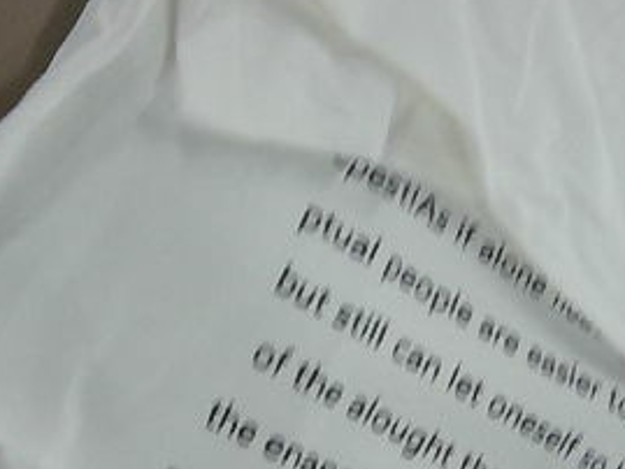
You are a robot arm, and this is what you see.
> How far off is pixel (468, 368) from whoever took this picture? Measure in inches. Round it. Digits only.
15
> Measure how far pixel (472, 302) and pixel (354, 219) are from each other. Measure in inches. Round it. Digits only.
2
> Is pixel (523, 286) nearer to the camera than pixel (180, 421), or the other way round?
pixel (180, 421)
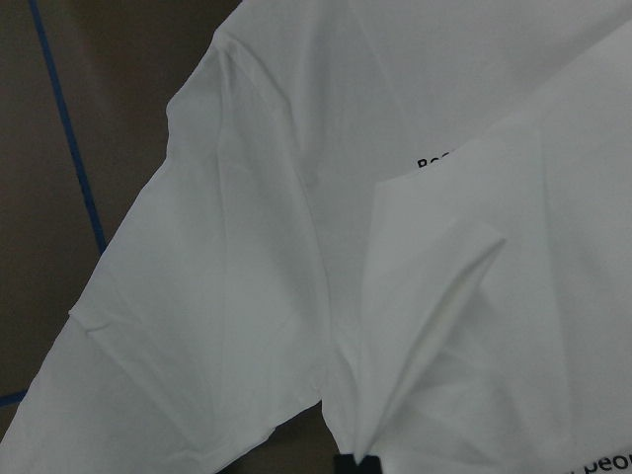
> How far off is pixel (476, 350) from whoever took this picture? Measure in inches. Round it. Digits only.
9
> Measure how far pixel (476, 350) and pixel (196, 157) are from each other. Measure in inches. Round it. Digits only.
9
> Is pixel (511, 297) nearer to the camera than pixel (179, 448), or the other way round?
pixel (511, 297)
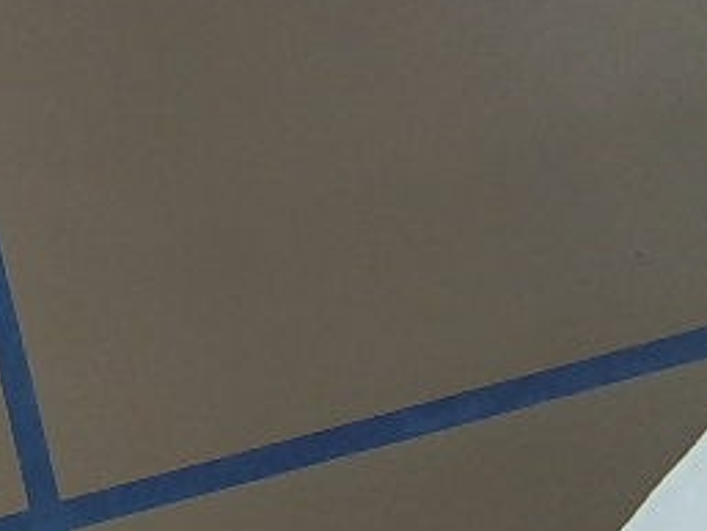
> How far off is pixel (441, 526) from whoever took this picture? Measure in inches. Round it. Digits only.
16
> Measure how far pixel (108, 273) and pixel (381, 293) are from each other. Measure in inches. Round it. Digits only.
4
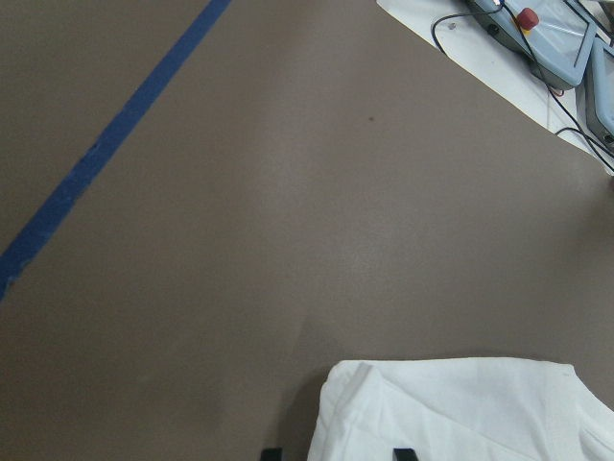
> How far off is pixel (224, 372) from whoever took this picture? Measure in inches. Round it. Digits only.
8
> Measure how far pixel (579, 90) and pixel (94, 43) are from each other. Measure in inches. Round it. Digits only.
29
